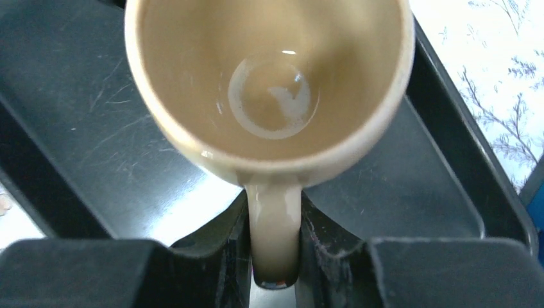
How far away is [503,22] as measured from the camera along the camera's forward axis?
164mm

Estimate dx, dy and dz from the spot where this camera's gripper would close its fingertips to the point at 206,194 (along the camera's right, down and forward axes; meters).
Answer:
(-0.044, 0.006, 0.032)

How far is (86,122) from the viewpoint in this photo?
6.90 inches

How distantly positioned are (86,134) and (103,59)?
0.159 feet

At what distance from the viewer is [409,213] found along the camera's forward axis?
18.2 centimetres

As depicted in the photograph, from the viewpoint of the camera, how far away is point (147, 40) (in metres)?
0.086

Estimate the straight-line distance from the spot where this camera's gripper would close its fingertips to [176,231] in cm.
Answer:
8.0

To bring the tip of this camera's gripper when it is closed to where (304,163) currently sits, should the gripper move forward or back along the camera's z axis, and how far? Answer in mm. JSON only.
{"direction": "back", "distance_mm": 60}

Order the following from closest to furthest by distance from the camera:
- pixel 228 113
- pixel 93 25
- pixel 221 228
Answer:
pixel 221 228 → pixel 228 113 → pixel 93 25

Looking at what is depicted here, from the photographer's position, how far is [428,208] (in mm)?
181

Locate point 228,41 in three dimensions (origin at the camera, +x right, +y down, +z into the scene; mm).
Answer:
(-22, -55, 132)

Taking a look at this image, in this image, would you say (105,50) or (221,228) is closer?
(221,228)

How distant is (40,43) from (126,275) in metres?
0.204

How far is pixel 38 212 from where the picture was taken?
0.163 meters

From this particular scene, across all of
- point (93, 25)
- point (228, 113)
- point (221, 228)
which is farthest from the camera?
point (93, 25)

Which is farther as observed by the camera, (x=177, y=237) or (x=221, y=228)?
(x=177, y=237)

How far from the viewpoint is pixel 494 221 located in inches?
6.73

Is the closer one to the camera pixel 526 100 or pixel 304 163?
pixel 304 163

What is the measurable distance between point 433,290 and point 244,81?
13.7 centimetres

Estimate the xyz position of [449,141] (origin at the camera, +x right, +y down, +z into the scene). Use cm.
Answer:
(10.5, -0.9, 16.6)

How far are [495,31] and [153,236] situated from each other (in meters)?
0.251

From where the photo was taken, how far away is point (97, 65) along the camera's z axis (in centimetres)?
17.0

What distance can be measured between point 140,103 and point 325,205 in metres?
0.135

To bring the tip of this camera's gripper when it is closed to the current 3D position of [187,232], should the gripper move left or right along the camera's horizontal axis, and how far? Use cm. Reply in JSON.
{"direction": "left", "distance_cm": 5.7}

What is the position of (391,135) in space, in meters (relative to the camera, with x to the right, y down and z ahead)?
(0.073, -0.014, 0.175)

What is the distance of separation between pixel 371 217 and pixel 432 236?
0.142ft

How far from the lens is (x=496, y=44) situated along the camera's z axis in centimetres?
16.6
